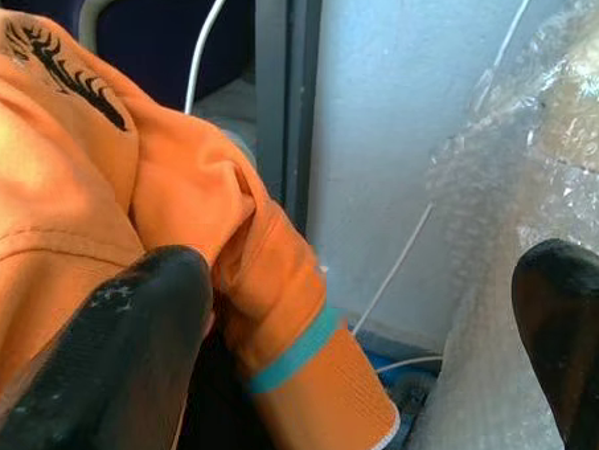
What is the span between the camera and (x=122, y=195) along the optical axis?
6.31 inches

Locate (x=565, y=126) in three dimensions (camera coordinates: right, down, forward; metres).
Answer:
(0.098, -0.036, 0.194)

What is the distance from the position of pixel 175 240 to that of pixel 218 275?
0.65 inches

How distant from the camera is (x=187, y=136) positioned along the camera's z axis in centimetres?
18.3

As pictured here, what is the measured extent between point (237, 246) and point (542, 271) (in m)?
0.10

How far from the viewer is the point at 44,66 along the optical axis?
0.574 ft

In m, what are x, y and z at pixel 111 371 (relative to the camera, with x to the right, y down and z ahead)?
(-0.022, 0.017, 0.063)

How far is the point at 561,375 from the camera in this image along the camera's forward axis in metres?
0.08

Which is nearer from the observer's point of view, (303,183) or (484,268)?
(484,268)

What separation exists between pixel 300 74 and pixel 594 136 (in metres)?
0.68

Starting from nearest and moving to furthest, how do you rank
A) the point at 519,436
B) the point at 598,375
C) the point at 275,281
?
the point at 598,375 → the point at 275,281 → the point at 519,436

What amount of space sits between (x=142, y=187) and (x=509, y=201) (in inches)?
5.82

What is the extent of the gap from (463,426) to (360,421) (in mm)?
142

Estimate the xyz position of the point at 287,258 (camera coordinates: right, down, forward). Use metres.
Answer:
(-0.003, 0.011, 0.166)

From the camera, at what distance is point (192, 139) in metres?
0.18

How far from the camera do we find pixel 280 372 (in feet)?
0.55

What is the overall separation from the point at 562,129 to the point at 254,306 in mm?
130

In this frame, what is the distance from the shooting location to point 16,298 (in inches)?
4.00

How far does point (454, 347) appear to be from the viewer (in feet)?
0.94

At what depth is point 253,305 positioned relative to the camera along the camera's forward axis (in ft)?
0.54

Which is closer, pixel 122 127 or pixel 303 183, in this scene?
pixel 122 127

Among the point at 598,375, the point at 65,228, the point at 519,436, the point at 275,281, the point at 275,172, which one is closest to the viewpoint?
the point at 598,375
